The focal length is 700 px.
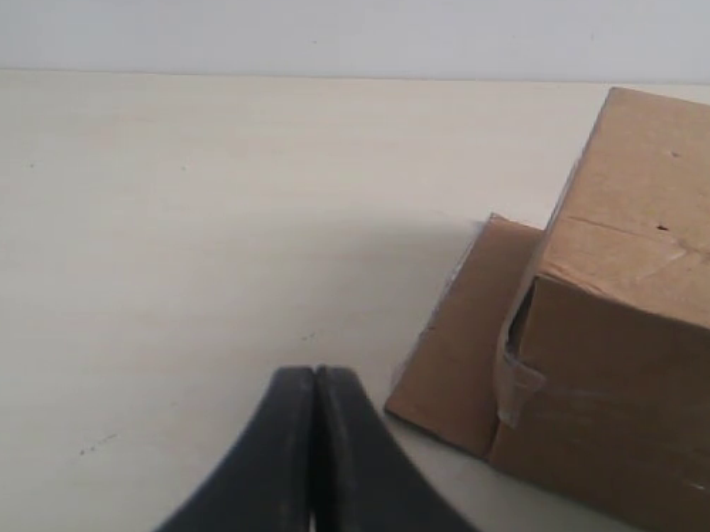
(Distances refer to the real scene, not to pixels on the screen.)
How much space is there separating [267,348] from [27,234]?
0.195m

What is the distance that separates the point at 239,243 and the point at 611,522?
26.0cm

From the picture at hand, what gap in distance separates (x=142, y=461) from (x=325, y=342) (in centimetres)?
11.2

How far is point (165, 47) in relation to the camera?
2.054ft

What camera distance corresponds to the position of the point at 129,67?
0.639 m

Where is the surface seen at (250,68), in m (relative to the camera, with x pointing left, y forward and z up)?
(0.098, 0.644, 0.185)

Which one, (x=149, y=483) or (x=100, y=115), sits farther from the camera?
(x=100, y=115)

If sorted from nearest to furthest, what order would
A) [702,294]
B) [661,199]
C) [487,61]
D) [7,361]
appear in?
[702,294] < [661,199] < [7,361] < [487,61]

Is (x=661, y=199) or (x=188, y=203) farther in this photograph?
(x=188, y=203)

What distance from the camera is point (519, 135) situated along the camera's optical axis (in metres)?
0.577

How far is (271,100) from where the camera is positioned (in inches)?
24.36

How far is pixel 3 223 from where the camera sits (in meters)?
0.458

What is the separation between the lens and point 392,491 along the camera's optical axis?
3.19 inches

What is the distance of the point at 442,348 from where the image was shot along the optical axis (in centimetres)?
37.7

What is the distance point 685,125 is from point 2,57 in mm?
574

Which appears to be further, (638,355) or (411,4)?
(411,4)

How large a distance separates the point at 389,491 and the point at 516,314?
187mm

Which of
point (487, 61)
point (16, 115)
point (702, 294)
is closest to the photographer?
point (702, 294)

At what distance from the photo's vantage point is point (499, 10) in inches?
24.35

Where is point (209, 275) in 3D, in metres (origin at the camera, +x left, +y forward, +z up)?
(0.088, 0.420, -0.006)

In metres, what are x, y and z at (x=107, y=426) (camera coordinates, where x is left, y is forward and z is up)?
(0.117, 0.330, -0.076)

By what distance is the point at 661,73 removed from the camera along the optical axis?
669 millimetres

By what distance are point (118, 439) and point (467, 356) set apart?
0.178 m
